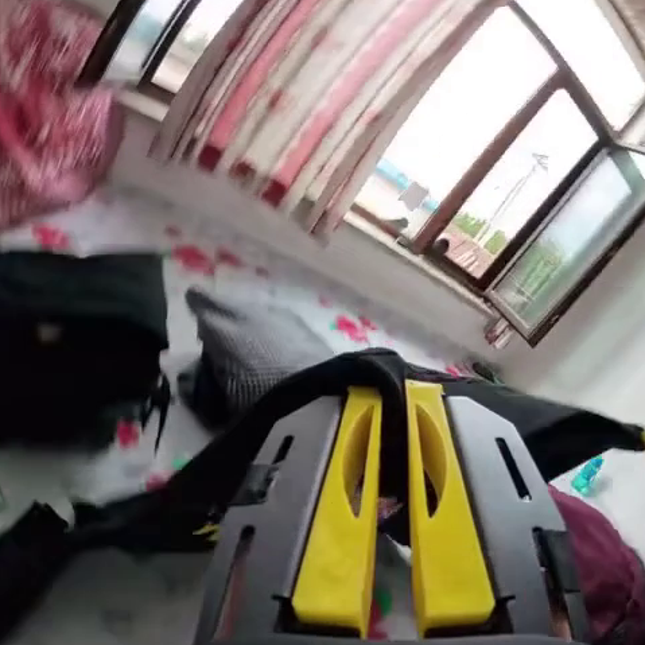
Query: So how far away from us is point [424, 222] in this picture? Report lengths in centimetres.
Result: 228.6 cm.
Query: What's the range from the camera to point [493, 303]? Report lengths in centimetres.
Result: 234.6 cm.
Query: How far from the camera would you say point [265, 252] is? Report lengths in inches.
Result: 73.9 in.
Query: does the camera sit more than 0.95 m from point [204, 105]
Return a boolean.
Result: True
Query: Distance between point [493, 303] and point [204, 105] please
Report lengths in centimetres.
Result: 202.6 cm.
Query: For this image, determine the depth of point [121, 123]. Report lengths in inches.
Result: 60.3 in.
